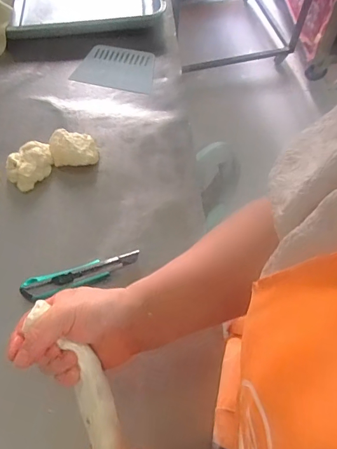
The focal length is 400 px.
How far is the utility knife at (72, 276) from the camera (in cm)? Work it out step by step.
Edges: (20, 294), (137, 260)
Real size parallel to the image plane ≈ 17.5 cm
Size in the image = sqrt((137 - 20)^2 + (294 - 260)^2) = 122 px
Distance = focal length * real size / size in the image = 400 * 17.5 / 122 = 57.4 cm
